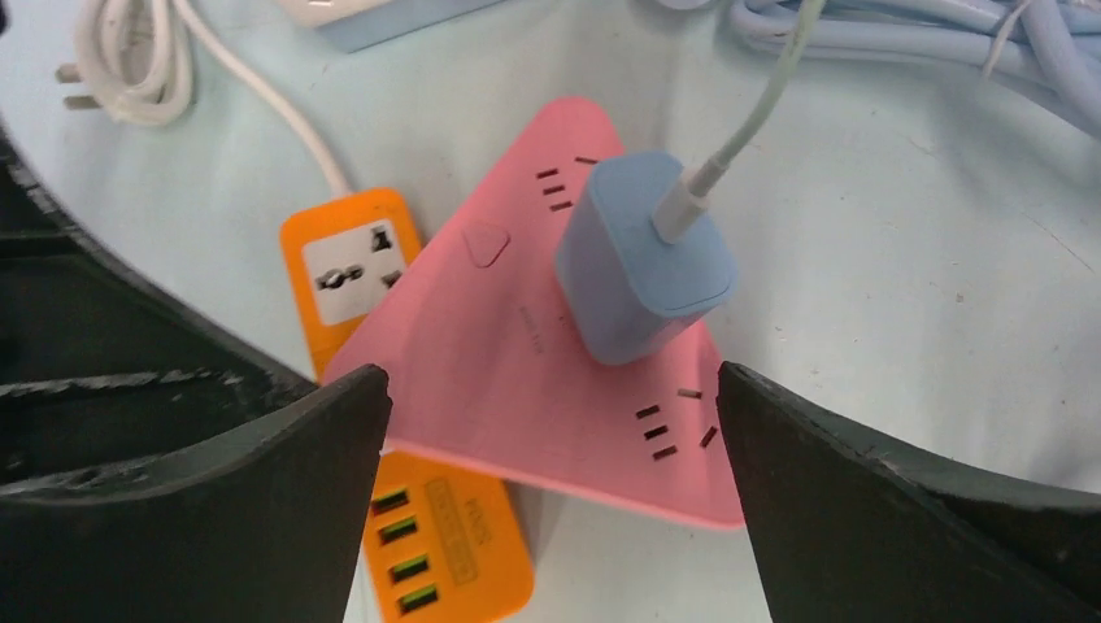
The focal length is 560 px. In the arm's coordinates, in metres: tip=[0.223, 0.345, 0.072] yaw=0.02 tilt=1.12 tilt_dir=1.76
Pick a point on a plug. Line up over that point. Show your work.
Plug: pixel (644, 262)
Where the gripper would land: (569, 381)
Offset right in the picture ≈ 0.028 m
Offset up in the picture ≈ 0.024 m
Picture right, in the arm's axes = (cos(yaw), sin(yaw)) = (cos(0.02), sin(0.02)) = (1.000, 0.020)
Picture up, in the arm's axes = (-sin(yaw), cos(yaw)) = (-0.020, 1.000)
Move = offset right × picture right + offset up × picture up = 0.028 × (1.000, 0.020) + 0.024 × (-0.020, 1.000) = (0.028, 0.025) m
New position = tip + move = (0.223, 0.345) + (0.028, 0.025) = (0.251, 0.370) m
Distance to move = √(0.028² + 0.025²) = 0.038 m
Already lined up (within 0.02 m)? 0.038 ≥ 0.02, so no
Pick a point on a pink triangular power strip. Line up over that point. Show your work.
Pink triangular power strip: pixel (514, 409)
Where the gripper would land: (569, 381)
Offset right in the picture ≈ -0.014 m
Offset up in the picture ≈ -0.008 m
Picture right, in the arm's axes = (cos(yaw), sin(yaw)) = (cos(0.02), sin(0.02)) = (1.000, 0.020)
Picture up, in the arm's axes = (-sin(yaw), cos(yaw)) = (-0.020, 1.000)
Move = offset right × picture right + offset up × picture up = -0.014 × (1.000, 0.020) + (-0.008) × (-0.020, 1.000) = (-0.014, -0.008) m
New position = tip + move = (0.223, 0.345) + (-0.014, -0.008) = (0.209, 0.337) m
Distance to move = √((-0.014)² + (-0.008)²) = 0.016 m
Already lined up (within 0.02 m)? 0.016 < 0.02, so yes
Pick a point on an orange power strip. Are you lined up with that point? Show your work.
Orange power strip: pixel (448, 563)
Where the gripper would land: (569, 381)
Offset right in the picture ≈ -0.043 m
Offset up in the picture ≈ -0.054 m
Picture right, in the arm's axes = (cos(yaw), sin(yaw)) = (cos(0.02), sin(0.02)) = (1.000, 0.020)
Picture up, in the arm's axes = (-sin(yaw), cos(yaw)) = (-0.020, 1.000)
Move = offset right × picture right + offset up × picture up = -0.043 × (1.000, 0.020) + (-0.054) × (-0.020, 1.000) = (-0.042, -0.055) m
New position = tip + move = (0.223, 0.345) + (-0.042, -0.055) = (0.181, 0.290) m
Distance to move = √((-0.042)² + (-0.055)²) = 0.069 m
Lined up (within 0.02 m)? 0.069 ≥ 0.02, so no
